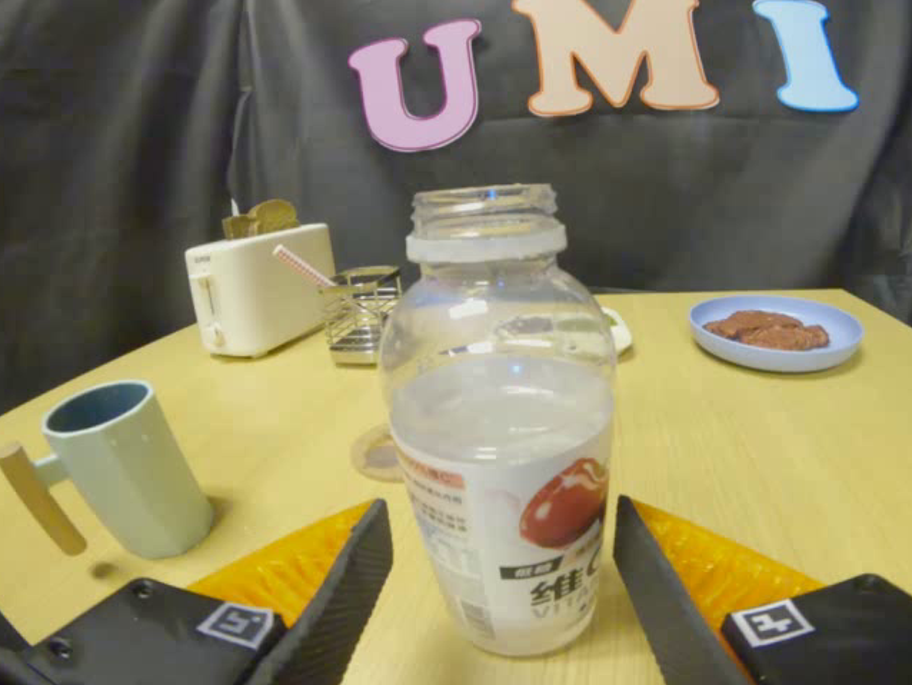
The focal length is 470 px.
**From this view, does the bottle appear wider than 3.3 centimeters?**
Yes.

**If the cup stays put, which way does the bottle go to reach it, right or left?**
left

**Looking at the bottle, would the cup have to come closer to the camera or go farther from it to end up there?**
closer

